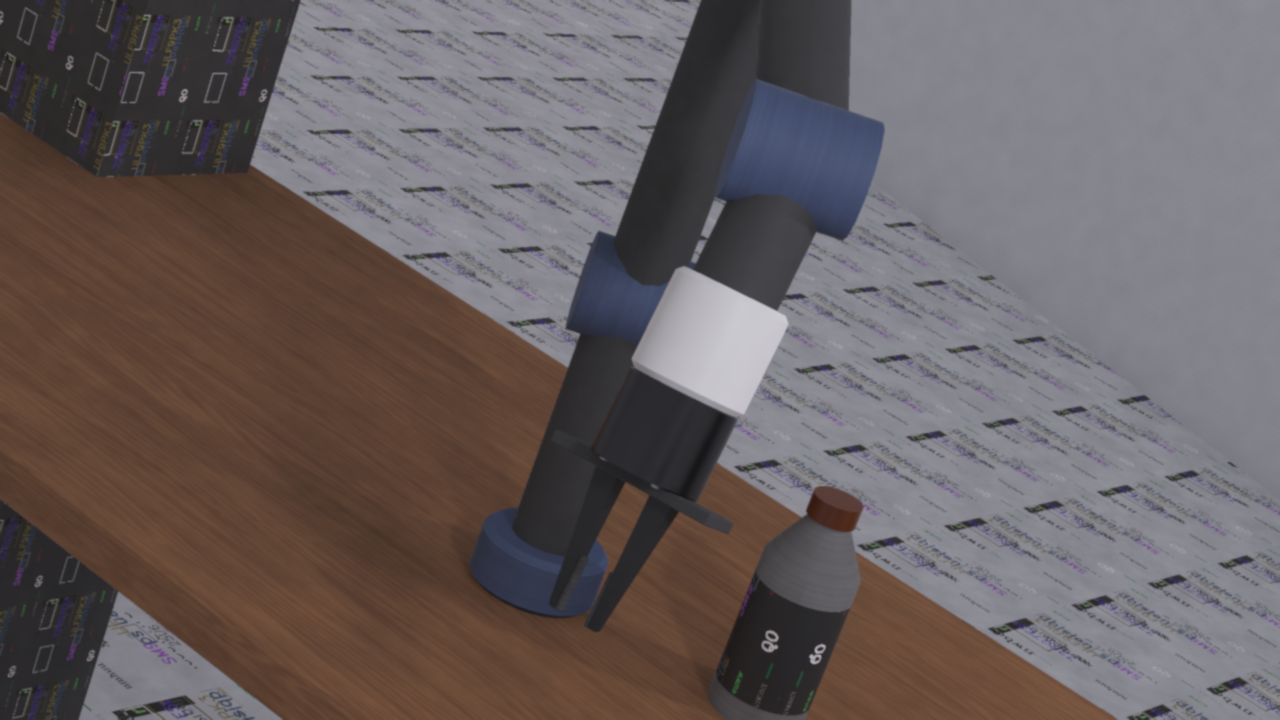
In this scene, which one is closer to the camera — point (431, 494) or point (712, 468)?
point (712, 468)

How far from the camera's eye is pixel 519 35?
612.1cm

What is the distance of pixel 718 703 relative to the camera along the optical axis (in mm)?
1682

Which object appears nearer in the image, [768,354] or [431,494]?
[768,354]

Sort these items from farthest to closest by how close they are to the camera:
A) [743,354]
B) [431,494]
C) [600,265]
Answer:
[431,494]
[600,265]
[743,354]

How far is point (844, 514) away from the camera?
1642 mm

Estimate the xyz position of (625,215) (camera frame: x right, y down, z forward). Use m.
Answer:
(-0.008, -0.082, 1.660)

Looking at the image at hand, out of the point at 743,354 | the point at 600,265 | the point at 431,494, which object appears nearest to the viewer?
the point at 743,354

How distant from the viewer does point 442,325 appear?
211.2 centimetres

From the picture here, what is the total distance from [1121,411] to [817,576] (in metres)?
3.559

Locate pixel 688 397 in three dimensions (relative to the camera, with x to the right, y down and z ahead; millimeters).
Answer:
(23, 18, 1378)

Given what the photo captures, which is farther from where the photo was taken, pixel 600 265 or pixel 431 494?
pixel 431 494

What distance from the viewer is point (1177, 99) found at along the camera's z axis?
5.267 meters

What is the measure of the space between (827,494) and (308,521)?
1.027ft

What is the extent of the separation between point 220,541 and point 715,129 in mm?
367

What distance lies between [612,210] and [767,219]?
3829mm

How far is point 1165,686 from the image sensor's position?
4031 mm

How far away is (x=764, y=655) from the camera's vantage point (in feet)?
5.443

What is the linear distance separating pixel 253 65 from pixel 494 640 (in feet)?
2.320

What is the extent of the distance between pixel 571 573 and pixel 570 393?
0.957 feet

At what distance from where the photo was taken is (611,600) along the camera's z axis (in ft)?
4.584

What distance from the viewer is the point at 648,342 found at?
1392 mm

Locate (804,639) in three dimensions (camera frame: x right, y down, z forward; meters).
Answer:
(0.093, 0.158, 1.653)
